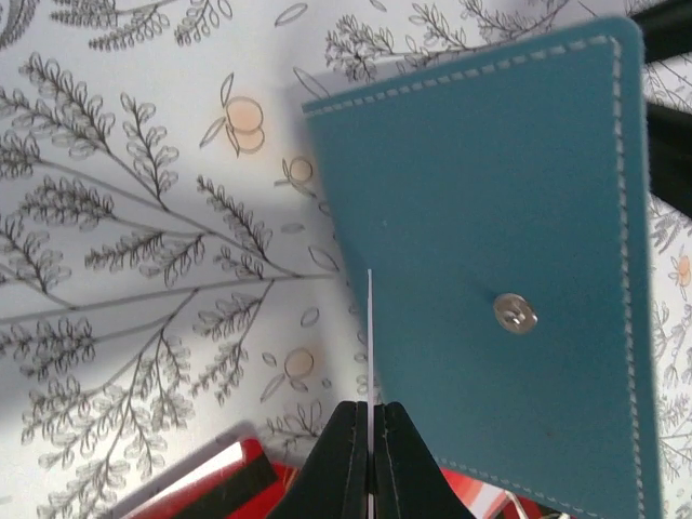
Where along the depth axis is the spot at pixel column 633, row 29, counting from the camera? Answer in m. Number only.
0.067

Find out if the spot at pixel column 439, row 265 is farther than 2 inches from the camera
yes

